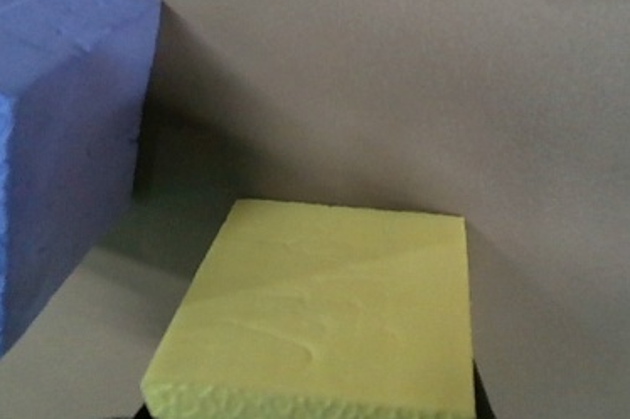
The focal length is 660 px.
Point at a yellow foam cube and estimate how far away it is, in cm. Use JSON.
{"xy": [307, 384], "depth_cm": 11.8}
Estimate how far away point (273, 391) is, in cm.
11.6
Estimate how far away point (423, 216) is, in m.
0.164
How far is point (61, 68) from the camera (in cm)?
10.9
